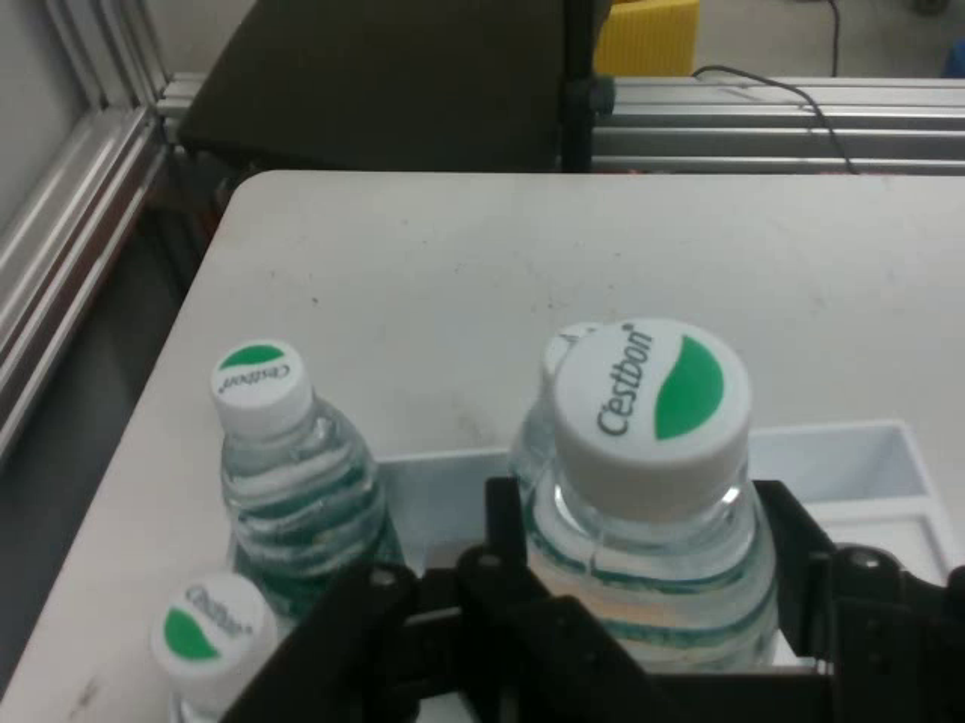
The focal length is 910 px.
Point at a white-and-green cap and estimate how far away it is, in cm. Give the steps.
Pixel: (260, 380)
Opposite edges: (216, 403), (306, 373)
Size in pixels = √((306 − 216)² + (403 − 373)²) = 95 px
True size ≈ 3.0 cm
Depth = focal length × true size / size in pixels = 910 × 3.0 / 95 = 28.7 cm
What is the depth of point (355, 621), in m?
0.12
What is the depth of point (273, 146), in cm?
73.7
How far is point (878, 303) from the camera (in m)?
0.56
